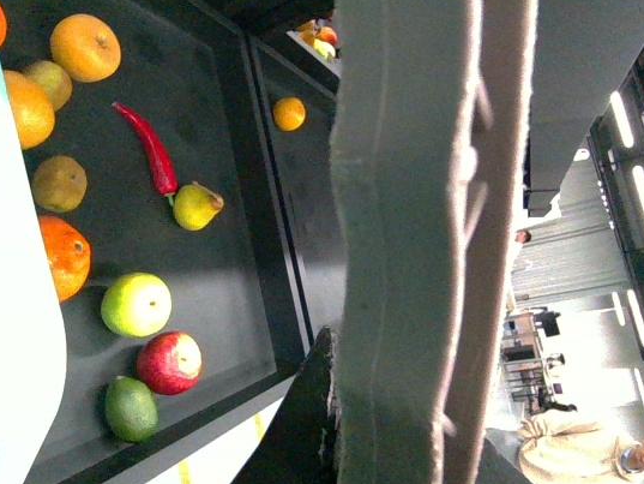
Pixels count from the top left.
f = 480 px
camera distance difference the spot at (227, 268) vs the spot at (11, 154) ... 0.639 meters
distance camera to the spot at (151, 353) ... 0.583 meters
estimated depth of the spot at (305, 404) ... 0.074 meters
